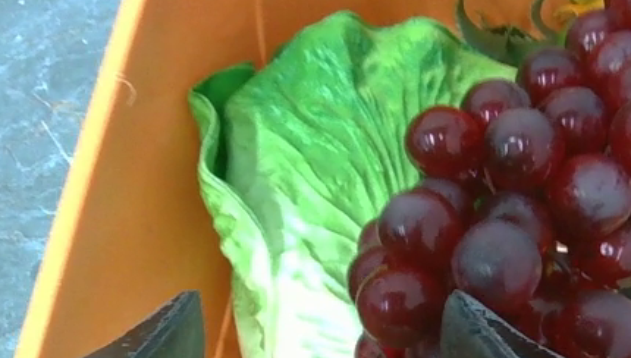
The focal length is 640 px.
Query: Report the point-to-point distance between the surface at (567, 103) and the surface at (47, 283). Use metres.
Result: 0.15 m
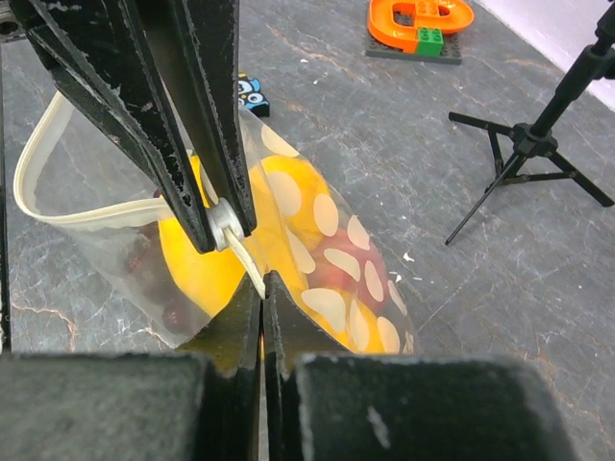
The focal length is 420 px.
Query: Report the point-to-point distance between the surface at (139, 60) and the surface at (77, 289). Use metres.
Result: 0.32 m
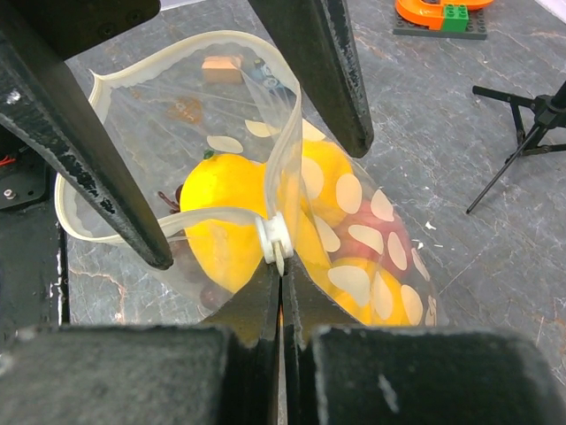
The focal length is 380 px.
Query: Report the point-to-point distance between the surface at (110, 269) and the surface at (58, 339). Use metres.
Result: 0.37 m
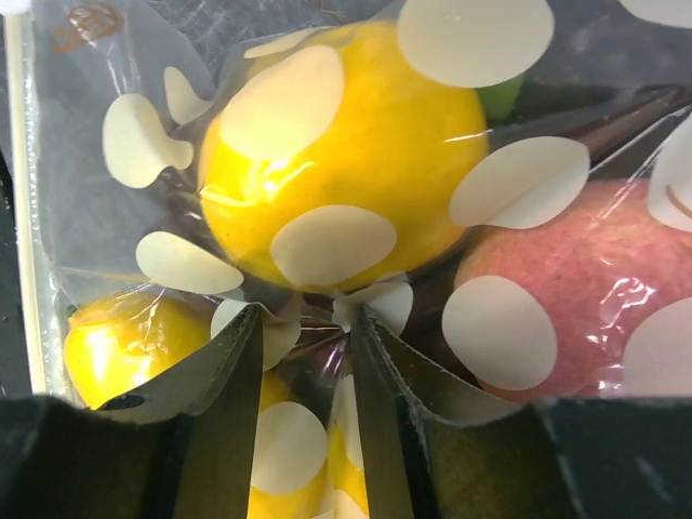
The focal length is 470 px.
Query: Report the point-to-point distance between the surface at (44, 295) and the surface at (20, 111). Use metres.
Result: 0.07 m
